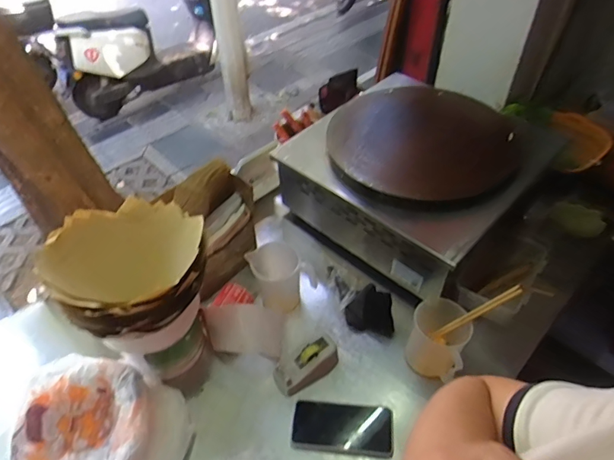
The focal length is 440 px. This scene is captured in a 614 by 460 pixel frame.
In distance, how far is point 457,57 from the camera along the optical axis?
1.448 meters

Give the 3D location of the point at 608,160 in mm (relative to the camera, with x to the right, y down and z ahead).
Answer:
(939, -217, 1364)

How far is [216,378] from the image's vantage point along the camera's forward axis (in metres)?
0.844

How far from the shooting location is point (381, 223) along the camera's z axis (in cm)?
86.0

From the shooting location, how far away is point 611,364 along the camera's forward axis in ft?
5.224

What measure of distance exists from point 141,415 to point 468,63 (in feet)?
4.515

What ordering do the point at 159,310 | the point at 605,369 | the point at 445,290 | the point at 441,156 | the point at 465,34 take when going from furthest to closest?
1. the point at 605,369
2. the point at 465,34
3. the point at 441,156
4. the point at 445,290
5. the point at 159,310

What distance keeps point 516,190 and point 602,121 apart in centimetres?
39.6

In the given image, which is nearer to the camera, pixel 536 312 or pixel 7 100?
pixel 536 312

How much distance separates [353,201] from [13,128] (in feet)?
5.172

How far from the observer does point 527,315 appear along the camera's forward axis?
1097mm

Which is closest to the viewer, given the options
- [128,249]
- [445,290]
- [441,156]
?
[128,249]

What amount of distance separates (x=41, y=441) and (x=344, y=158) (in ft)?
2.345

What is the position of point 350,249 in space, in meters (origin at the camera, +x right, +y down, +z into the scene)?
(0.101, 0.046, 1.012)

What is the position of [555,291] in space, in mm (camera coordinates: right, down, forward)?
(612, 151, 1079)

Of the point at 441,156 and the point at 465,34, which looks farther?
the point at 465,34

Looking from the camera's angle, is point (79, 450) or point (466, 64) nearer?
point (79, 450)

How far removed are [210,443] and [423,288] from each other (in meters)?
0.500

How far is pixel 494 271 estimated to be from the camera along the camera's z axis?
102.9cm

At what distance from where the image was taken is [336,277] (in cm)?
93.6

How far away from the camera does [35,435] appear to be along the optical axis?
64.7 cm

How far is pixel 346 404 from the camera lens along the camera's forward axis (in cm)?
77.5

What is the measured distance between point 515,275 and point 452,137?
36.1 centimetres
